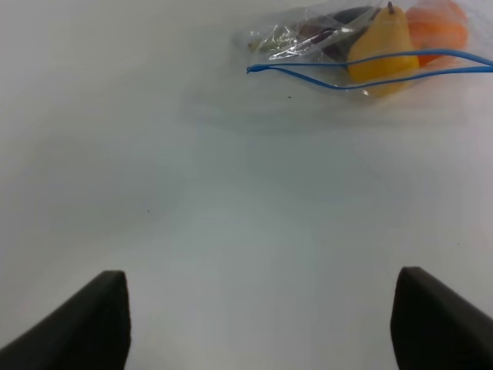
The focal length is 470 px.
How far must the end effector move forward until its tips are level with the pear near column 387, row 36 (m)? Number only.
0.383
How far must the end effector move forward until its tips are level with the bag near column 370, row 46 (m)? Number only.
0.387
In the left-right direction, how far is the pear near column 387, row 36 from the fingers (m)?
0.134 right
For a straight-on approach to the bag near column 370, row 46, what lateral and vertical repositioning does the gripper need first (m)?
0.119 right; 0.021 up
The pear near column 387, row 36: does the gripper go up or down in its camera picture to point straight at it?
up
